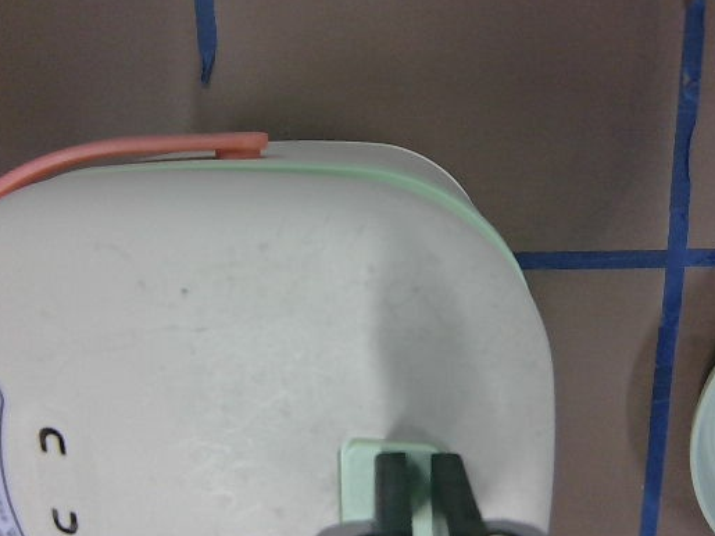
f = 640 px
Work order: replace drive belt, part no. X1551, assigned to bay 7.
Camera distance of the spot at pixel (361, 461)? I need it in meters.

0.165 meters

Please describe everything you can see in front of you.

A large white object with rounded corners, a pale green rim and a reddish-orange strip along its top edge fills much of the view, with a small pale green piece near the dark gripper fingers. It rests on a brown surface marked with strips of blue tape. Part of a pale rounded object shows at the right edge.

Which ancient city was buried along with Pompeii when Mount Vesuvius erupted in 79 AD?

Herculaneum was also buried by the eruption of Mount Vesuvius.

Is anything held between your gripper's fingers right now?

I can't tell for certain, but the dark fingers are over a small pale green rectangular piece on the white object.

Please identify which of the surface at (336, 331) and the surface at (583, 15) is nearest the camera.

the surface at (336, 331)

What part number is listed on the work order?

X1551

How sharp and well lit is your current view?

The view is a little soft and dimly lit, with a faint shadow on the white surface, but the main shapes are clear.

